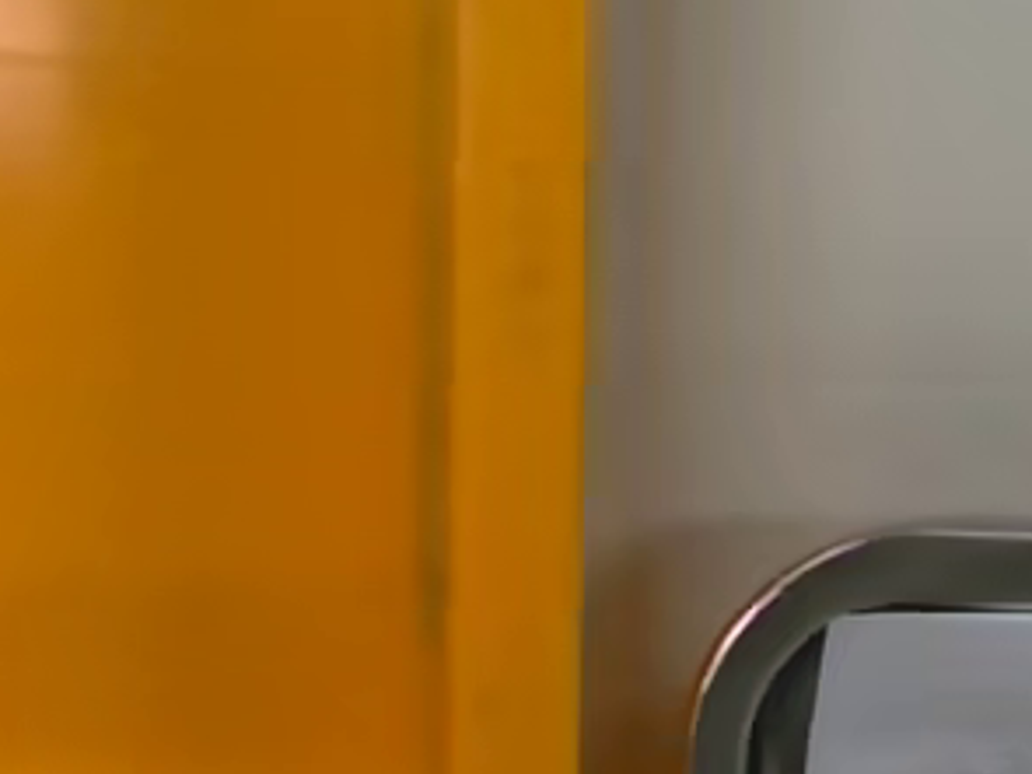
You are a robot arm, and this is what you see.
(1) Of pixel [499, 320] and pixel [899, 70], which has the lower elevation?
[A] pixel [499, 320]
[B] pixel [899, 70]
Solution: B
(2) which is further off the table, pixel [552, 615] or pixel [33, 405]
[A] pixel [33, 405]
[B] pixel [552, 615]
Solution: B
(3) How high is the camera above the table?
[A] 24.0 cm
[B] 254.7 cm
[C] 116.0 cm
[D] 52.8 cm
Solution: A
